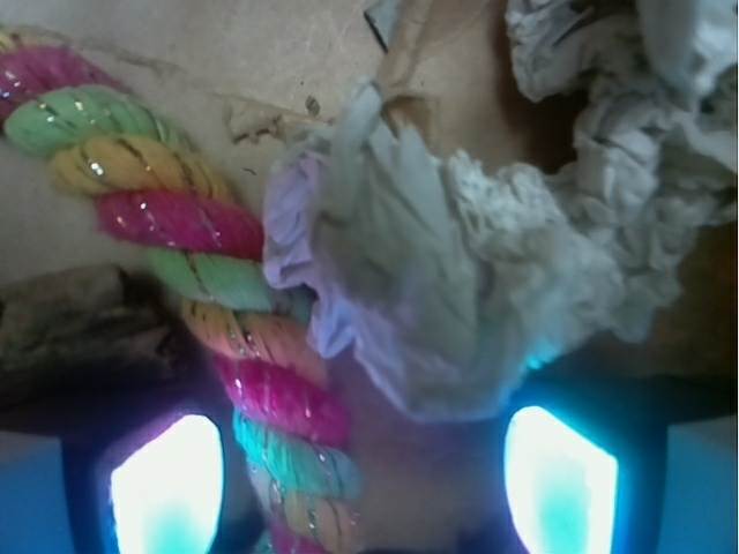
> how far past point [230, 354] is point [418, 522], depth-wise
That's about 0.9 inches.
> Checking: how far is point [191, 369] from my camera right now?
Looks like 2.8 inches.
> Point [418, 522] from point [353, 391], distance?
Around 1.3 inches, point to point.
